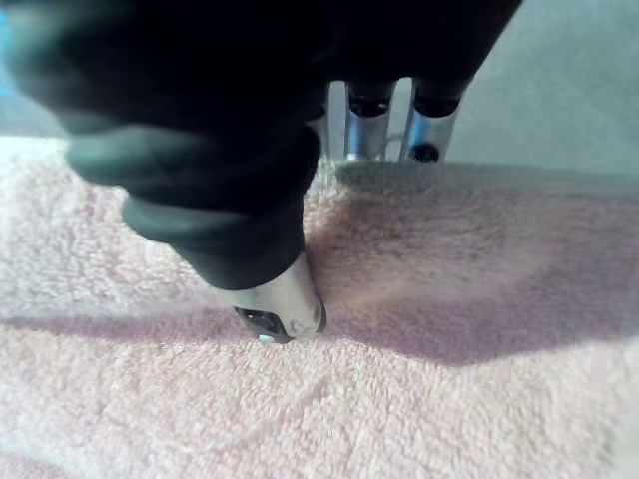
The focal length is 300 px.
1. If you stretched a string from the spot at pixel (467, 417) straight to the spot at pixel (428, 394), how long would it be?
0.7 in
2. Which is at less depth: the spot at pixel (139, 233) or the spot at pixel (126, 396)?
The spot at pixel (139, 233)
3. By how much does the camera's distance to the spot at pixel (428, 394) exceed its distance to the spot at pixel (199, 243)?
2.3 in
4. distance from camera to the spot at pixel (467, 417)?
4.6 in
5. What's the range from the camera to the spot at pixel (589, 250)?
5.1 in
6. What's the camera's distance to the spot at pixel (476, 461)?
4.4 in
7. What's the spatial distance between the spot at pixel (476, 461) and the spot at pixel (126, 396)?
5.5 in
